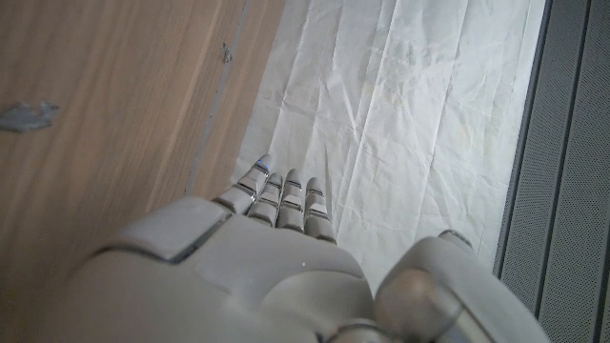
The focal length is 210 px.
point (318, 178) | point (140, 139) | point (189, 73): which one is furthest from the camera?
point (318, 178)

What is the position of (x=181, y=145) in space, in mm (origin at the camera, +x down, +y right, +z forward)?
(-37, -149, 248)

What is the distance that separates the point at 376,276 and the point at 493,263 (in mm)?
399

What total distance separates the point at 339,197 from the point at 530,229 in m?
1.289

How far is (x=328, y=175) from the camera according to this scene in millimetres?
606

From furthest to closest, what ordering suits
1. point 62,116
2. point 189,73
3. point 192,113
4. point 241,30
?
point 241,30, point 192,113, point 189,73, point 62,116

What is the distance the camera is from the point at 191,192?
31.9 cm

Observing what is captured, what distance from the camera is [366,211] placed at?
0.622 m

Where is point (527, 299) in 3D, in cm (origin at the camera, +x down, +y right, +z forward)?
(57.7, 113.3, 109.8)

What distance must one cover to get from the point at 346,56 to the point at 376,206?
0.417m

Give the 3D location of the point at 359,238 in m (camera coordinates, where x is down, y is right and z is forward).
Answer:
(0.160, 0.149, 0.617)

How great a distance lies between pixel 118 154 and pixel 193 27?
130 mm

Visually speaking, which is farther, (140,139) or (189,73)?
(189,73)

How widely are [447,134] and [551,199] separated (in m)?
1.000

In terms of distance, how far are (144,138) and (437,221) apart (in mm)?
735

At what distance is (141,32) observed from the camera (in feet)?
0.474

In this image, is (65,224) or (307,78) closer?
(65,224)

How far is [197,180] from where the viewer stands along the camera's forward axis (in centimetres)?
33.5

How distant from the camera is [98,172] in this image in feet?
0.472

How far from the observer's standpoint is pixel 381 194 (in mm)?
630

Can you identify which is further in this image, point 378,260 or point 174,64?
point 378,260

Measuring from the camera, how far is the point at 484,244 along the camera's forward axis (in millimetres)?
680

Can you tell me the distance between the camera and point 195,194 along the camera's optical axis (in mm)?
345
